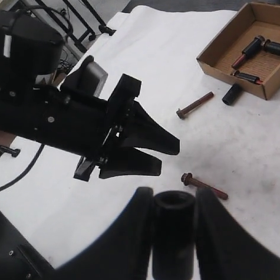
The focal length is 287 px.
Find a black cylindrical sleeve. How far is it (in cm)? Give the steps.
Location: (173, 235)
Endpoints: (153, 236), (194, 237)
Size in the image = sqrt((194 - 153)**2 + (237 - 236)**2) = 41 px
Physical size ~ 1.5 cm
Distance = focal length * physical size / size in the image = 287 * 1.5 / 41 = 10.5 cm
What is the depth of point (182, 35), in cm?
66.3
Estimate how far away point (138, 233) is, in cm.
8.1
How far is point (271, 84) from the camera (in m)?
0.441
